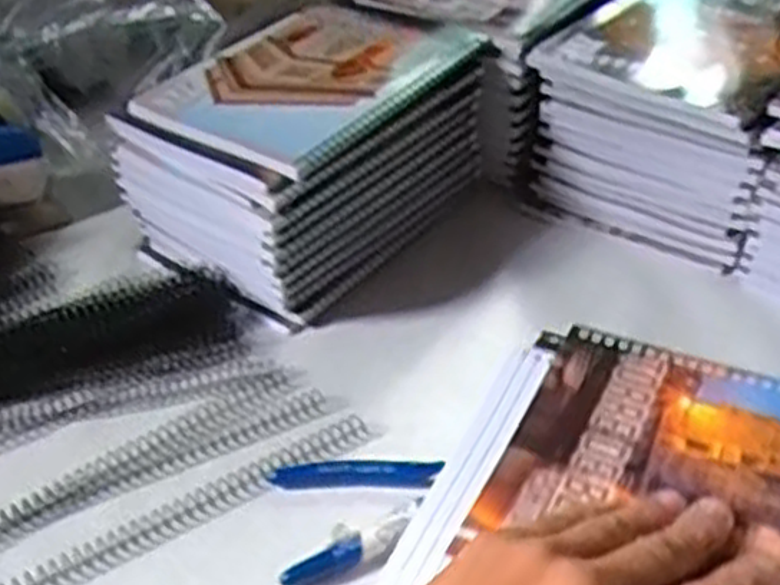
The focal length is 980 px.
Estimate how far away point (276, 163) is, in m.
0.610
